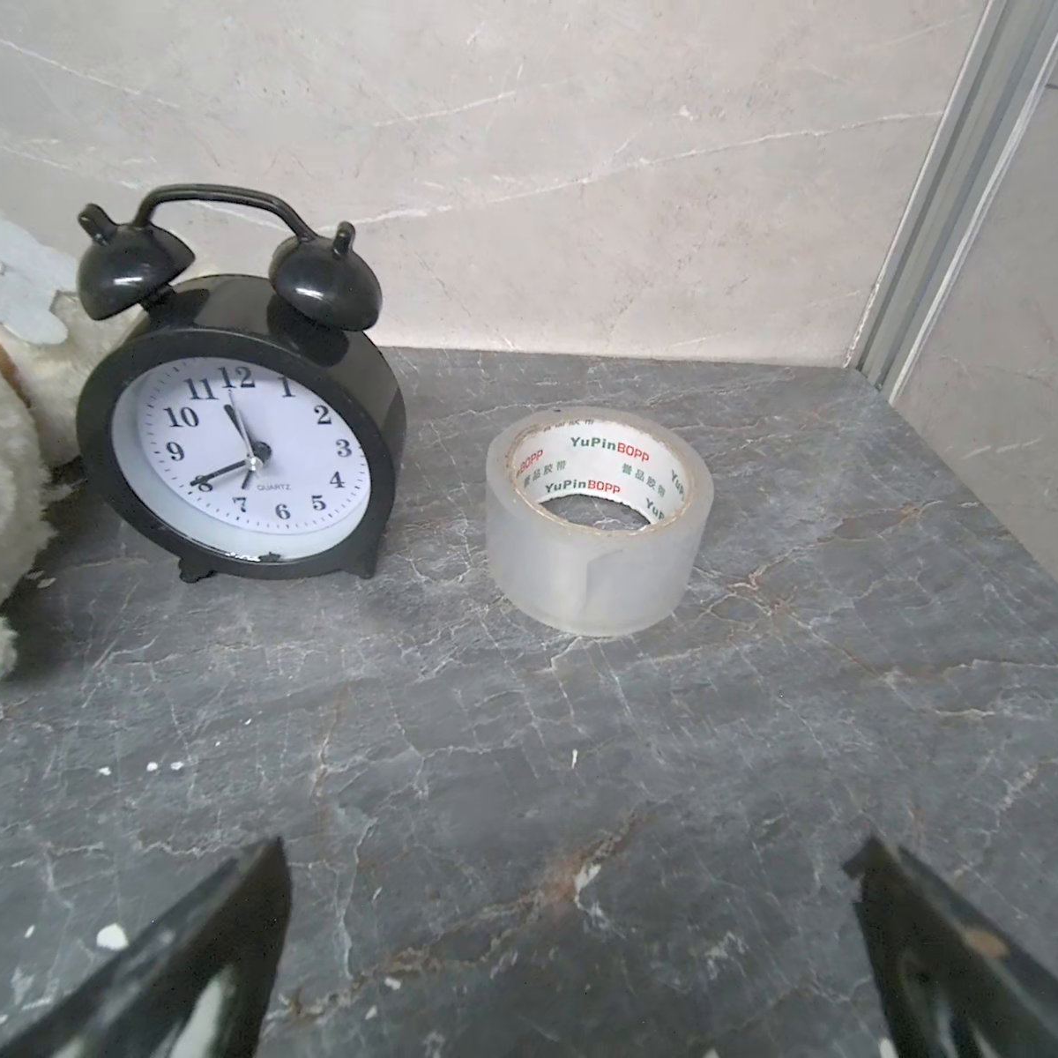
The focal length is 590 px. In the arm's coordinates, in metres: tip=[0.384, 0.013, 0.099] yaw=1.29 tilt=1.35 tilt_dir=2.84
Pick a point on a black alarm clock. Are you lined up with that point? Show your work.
Black alarm clock: pixel (242, 409)
Spot straight below the gripper: (551, 1031)
Gap right in the image ~ -0.122 m
Gap up in the image ~ 0.145 m
Image right, in the arm's axes = (cos(yaw), sin(yaw)) = (cos(1.29), sin(1.29)) = (0.277, 0.961)
Image up, in the arm's axes = (-sin(yaw), cos(yaw)) = (-0.961, 0.277)
Move = gap right * image right + gap up * image up = -0.122 * (0.277, 0.961) + 0.145 * (-0.961, 0.277) = (-0.173, -0.077) m
New position = tip + move = (0.384, 0.013) + (-0.173, -0.077) = (0.211, -0.064) m
Distance to move = sqrt((-0.173)**2 + (-0.077)**2) = 0.189 m
Lined up (within 0.02 m)? 0.189 >= 0.02, so no
